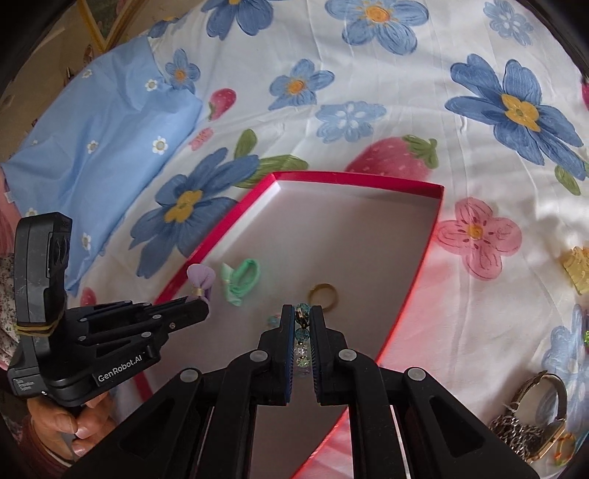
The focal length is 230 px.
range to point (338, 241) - 7.7 in
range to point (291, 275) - 7.7 in
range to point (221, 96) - 18.7 in
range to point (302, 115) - 13.3 in
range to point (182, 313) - 6.3 in
